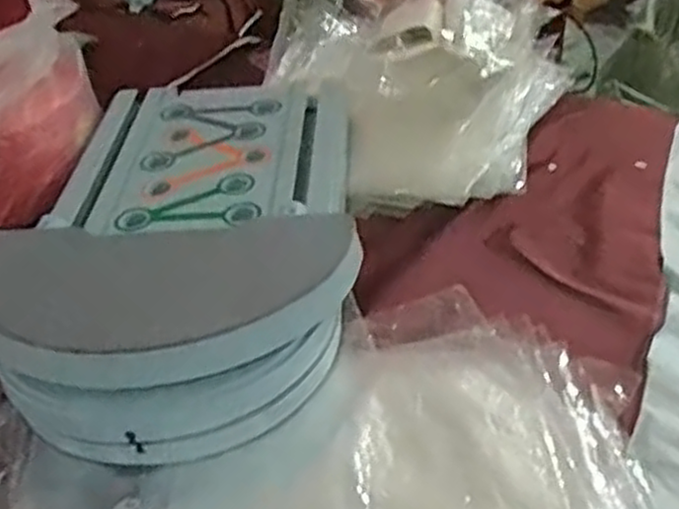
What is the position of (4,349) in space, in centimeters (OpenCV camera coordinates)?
(-25.1, 7.1, 59.0)

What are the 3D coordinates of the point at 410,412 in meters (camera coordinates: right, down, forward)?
(0.056, 0.126, 0.618)

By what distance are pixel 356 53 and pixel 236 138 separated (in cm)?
22.8

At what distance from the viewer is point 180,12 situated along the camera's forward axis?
70.97 inches

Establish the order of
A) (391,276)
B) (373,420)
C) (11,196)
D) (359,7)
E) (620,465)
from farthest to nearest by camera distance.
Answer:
(359,7)
(11,196)
(391,276)
(373,420)
(620,465)

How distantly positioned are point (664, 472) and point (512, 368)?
0.136 metres

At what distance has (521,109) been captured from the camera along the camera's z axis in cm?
89.4

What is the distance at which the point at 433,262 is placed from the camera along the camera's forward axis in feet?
2.546

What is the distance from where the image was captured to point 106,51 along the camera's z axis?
3.905ft

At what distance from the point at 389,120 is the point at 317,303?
12.54 inches

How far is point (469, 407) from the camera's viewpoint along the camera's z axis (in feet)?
2.011

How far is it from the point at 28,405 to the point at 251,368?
17.1 centimetres

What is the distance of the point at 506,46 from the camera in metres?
0.925

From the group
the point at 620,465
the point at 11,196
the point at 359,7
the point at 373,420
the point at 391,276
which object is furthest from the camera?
the point at 359,7

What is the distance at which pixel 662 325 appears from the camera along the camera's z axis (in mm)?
701

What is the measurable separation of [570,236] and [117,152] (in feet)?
1.601

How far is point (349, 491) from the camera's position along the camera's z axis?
0.568 m

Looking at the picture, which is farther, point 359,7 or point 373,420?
point 359,7

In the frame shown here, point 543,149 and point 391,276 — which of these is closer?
point 391,276

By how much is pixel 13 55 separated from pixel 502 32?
1.794 feet

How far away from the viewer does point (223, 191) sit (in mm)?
789

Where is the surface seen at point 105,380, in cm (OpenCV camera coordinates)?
(-17.0, 9.1, 56.9)

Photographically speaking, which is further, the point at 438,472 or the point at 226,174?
the point at 226,174
